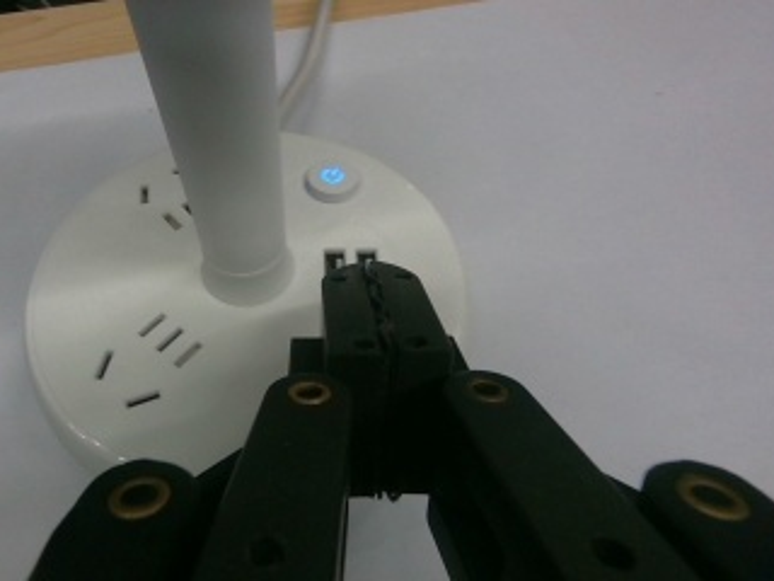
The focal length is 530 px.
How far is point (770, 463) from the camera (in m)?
0.141
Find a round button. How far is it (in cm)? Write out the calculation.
Position in the image: (332, 175)
Opposite edges: (305, 181), (359, 181)
Size in the image = 359 - 305 = 54 px
Physical size ~ 1.6 cm
Distance from the camera = focal length * physical size / size in the image = 530 * 1.6 / 54 = 15.7 cm
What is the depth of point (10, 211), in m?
0.193
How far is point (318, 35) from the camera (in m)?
0.253
